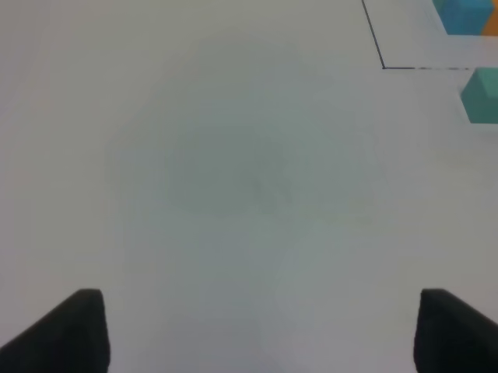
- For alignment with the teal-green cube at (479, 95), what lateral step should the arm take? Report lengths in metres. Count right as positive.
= +0.227
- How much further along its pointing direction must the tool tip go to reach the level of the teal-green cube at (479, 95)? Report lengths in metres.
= 0.375
